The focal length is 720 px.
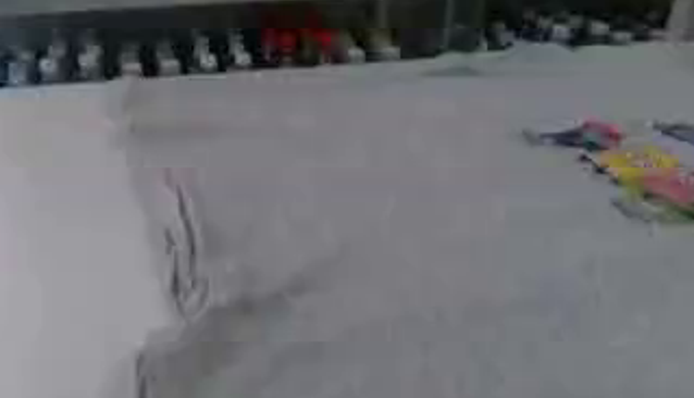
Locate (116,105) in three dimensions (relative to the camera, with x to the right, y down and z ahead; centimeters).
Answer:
(-17.7, -7.2, 53.9)

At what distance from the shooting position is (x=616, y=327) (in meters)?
0.323

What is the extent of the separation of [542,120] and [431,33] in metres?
0.909

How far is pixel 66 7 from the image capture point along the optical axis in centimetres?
124.5

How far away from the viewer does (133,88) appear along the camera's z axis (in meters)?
0.575

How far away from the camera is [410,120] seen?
0.533 m

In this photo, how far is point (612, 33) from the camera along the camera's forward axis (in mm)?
1579

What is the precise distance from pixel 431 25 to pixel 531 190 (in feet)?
3.350

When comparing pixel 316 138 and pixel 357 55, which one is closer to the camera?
pixel 316 138

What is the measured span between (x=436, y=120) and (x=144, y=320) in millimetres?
295

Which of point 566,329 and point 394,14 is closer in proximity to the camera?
point 566,329

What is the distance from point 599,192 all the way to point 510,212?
0.200ft

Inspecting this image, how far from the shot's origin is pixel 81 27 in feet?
4.850

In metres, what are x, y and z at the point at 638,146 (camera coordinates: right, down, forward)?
(0.186, -0.032, 0.506)

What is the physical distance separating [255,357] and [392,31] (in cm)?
137.6

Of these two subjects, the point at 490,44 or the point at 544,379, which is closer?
the point at 544,379

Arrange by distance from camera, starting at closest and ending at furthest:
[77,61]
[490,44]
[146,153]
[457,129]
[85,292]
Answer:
[85,292] < [146,153] < [457,129] < [77,61] < [490,44]

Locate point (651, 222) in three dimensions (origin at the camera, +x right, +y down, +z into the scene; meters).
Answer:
(0.159, 0.014, 0.412)

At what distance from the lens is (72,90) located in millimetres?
566

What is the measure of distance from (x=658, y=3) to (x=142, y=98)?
60.18 inches

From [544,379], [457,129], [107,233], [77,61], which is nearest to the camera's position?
[544,379]

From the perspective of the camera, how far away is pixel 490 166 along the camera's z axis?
0.465 m

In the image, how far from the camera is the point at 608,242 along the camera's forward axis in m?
0.390
